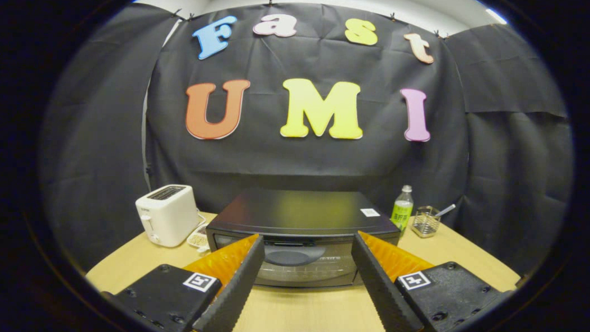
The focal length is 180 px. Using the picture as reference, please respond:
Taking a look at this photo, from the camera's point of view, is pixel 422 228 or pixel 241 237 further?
pixel 422 228

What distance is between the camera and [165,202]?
1.228ft

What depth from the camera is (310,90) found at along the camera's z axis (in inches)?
28.51

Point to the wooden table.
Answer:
(303, 314)

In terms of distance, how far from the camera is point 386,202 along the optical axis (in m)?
0.728

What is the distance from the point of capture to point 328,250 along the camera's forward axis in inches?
9.87

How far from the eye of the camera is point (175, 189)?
496 millimetres

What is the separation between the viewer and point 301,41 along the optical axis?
27.73 inches

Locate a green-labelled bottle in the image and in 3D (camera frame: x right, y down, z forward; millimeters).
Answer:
(403,209), at (319, 150, 453)

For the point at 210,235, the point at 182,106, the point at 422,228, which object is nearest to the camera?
the point at 210,235

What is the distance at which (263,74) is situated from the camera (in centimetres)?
70.9

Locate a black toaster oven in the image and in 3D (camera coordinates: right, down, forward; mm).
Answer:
[303, 216], at (15, 104, 315)

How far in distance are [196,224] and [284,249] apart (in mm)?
455

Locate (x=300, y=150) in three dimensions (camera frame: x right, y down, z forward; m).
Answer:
(0.022, -0.070, 0.714)

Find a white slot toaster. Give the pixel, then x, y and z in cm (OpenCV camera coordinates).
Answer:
(167, 214), at (-34.6, 14.7, 37.4)

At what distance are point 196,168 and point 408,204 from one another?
80.3 centimetres

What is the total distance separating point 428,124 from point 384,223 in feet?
2.490

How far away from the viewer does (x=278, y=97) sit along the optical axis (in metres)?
0.717

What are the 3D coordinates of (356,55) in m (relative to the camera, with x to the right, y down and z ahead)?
(0.304, -0.660, 0.720)

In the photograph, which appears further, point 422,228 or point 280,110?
point 280,110

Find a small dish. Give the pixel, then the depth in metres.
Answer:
(198, 238), 0.441 metres

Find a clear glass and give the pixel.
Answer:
[426, 221]

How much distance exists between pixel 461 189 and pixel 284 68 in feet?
4.071
